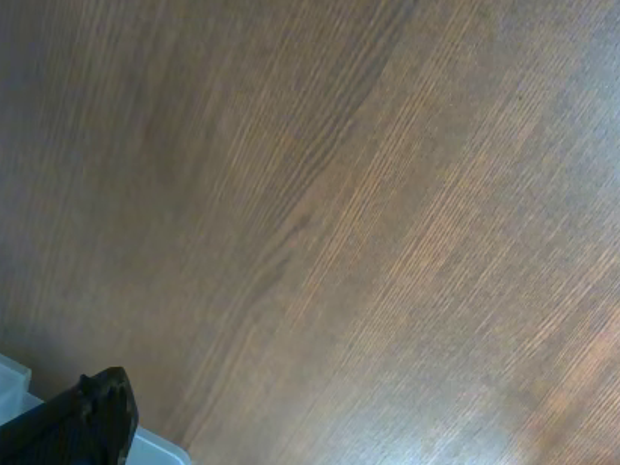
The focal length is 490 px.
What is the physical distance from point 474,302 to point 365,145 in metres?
0.14

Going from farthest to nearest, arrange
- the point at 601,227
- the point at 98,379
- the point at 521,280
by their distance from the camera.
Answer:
the point at 521,280 > the point at 601,227 > the point at 98,379

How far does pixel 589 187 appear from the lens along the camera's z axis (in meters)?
0.29

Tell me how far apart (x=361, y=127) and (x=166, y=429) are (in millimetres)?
327

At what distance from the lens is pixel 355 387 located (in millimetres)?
391

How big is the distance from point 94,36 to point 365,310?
0.886 ft

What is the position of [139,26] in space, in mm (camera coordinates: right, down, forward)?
(-113, -138, 337)

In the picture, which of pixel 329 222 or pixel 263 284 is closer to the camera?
pixel 329 222

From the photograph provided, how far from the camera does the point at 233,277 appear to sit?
38.7cm

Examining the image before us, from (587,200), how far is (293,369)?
0.25 metres

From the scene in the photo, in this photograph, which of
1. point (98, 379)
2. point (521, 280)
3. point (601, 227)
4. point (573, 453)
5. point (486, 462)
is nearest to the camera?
point (98, 379)

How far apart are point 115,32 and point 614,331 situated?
39.9 cm

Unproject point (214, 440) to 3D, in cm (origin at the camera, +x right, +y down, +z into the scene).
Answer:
(-8.2, 18.3, 45.1)

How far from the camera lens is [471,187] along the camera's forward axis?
1.021ft

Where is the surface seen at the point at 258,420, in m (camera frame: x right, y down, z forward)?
(-0.042, 0.160, 0.430)

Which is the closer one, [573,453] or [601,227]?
[601,227]

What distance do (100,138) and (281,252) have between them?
0.16m

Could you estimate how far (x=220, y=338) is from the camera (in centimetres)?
41.0

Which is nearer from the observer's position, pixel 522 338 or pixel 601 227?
pixel 601 227

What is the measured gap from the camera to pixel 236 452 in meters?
0.45

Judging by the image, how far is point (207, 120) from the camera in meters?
0.35

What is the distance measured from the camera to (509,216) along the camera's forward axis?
1.018 feet

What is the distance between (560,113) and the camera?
280 millimetres
